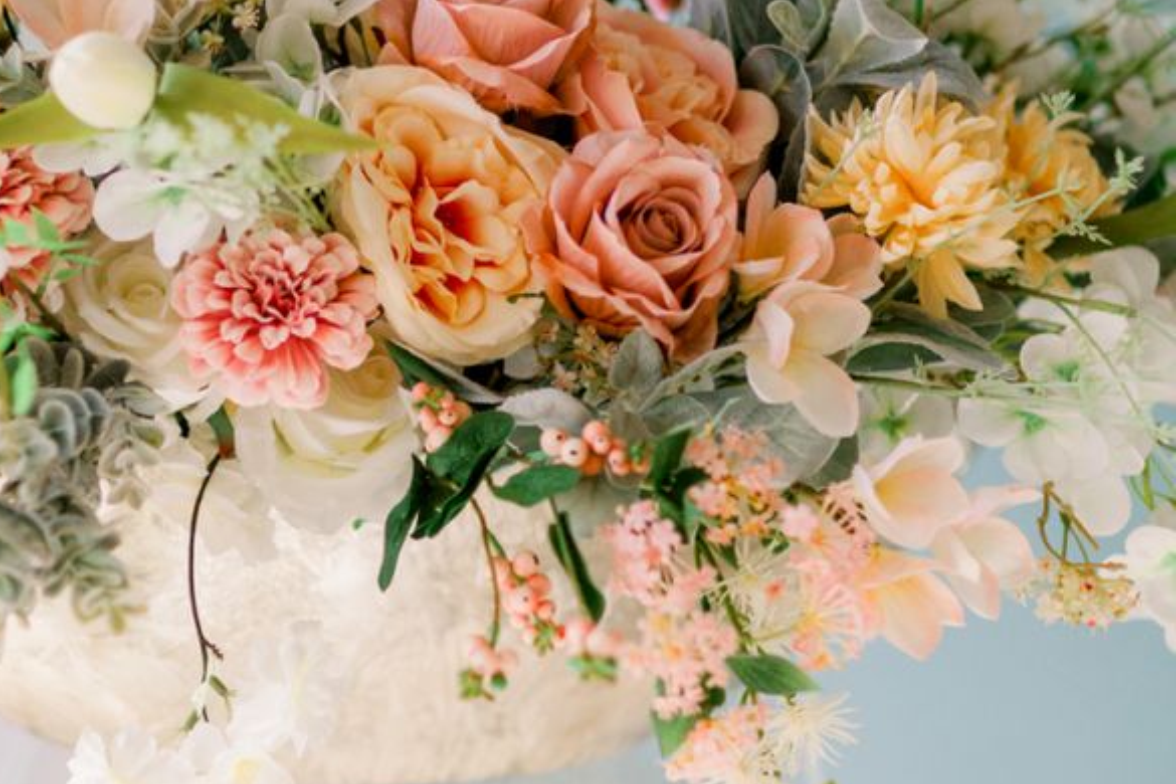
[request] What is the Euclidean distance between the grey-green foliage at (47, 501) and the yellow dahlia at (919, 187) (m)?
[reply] 0.309 m
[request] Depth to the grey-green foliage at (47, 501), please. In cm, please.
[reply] 70.8 cm
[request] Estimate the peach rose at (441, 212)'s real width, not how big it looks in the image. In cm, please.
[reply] 7.0 cm
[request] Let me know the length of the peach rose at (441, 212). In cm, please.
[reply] 10.2 cm
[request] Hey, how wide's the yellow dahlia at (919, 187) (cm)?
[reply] 7.5 cm
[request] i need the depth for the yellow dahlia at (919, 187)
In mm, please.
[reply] 796 mm
